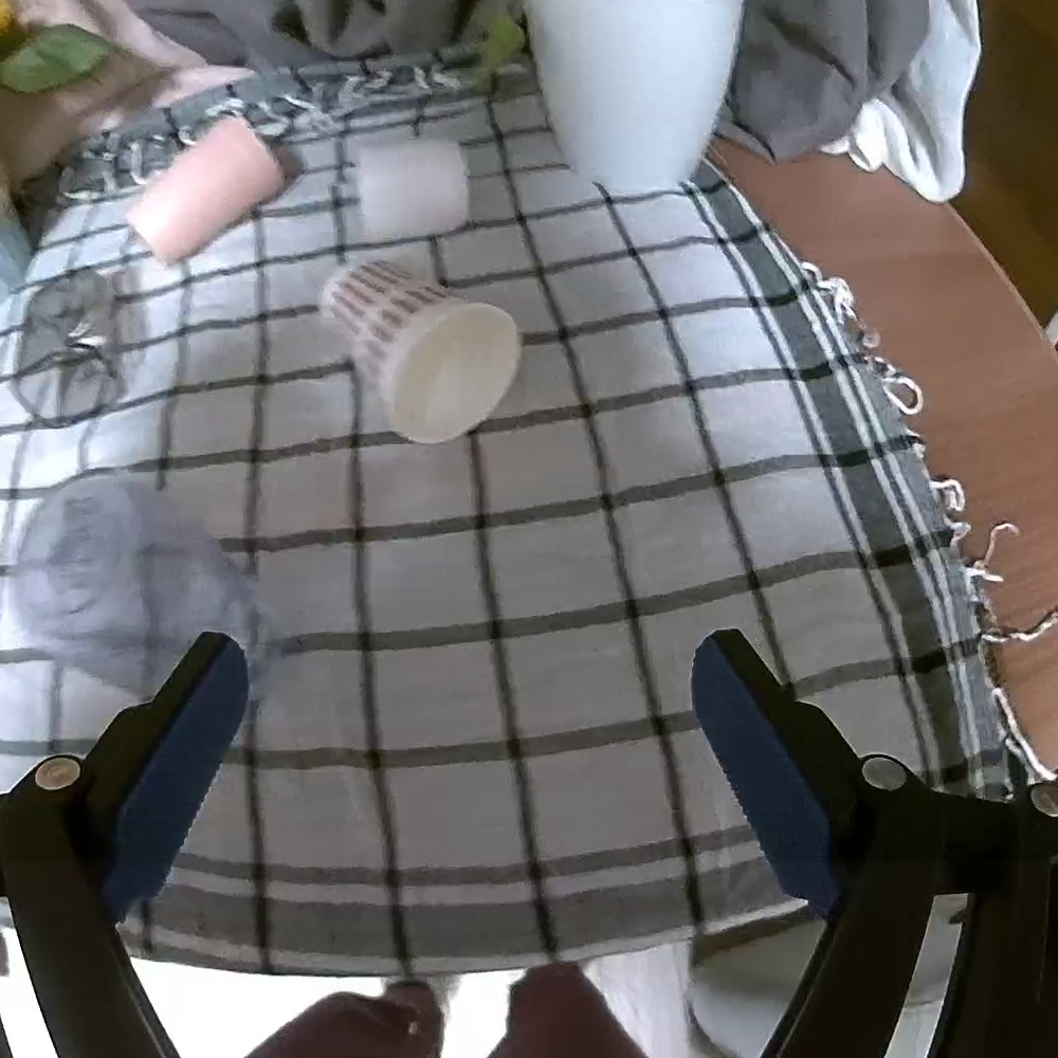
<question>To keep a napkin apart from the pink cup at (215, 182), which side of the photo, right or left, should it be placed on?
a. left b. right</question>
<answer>b.</answer>
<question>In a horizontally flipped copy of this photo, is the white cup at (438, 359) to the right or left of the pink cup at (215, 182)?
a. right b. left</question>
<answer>b.</answer>
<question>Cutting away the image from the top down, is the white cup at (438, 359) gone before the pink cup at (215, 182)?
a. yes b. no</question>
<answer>b.</answer>
